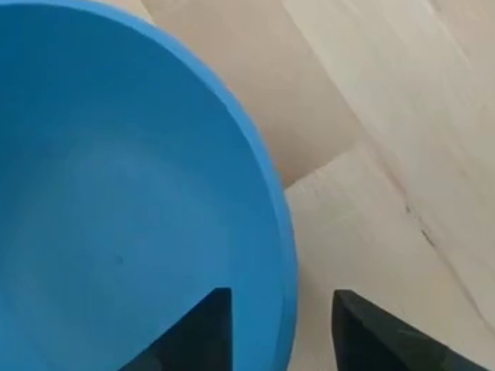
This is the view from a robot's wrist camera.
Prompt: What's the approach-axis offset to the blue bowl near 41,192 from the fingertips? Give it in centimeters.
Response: 6.7 cm

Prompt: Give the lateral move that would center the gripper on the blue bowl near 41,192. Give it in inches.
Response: left 3.4 in

